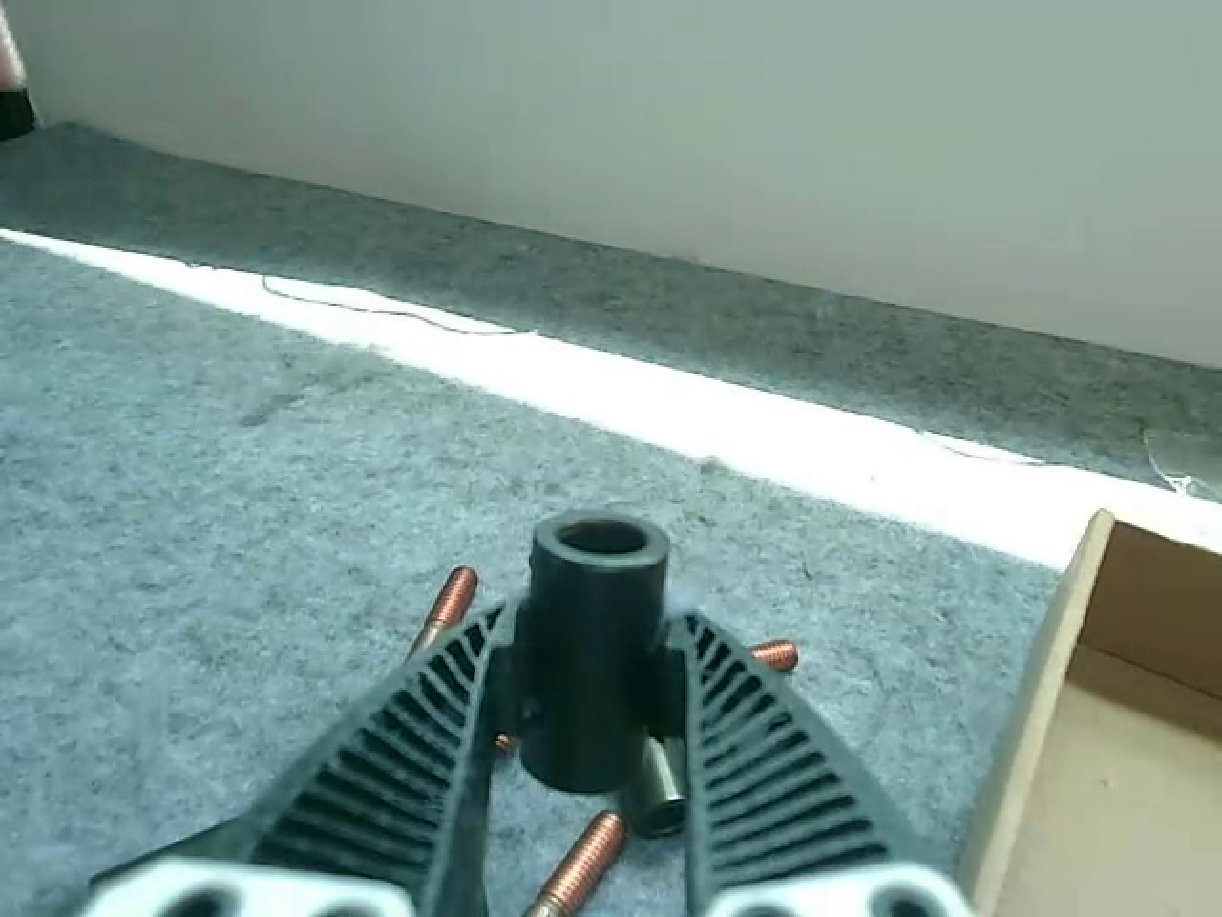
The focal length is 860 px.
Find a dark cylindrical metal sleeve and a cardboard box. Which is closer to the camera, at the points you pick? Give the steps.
Dark cylindrical metal sleeve: pixel (592, 606), depth ≈ 11.4 cm
Cardboard box: pixel (1100, 803), depth ≈ 22.9 cm
Depths: 11.4 < 22.9
Answer: dark cylindrical metal sleeve
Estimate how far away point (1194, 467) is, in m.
0.35
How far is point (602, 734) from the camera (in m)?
0.12
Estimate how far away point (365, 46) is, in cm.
50.7
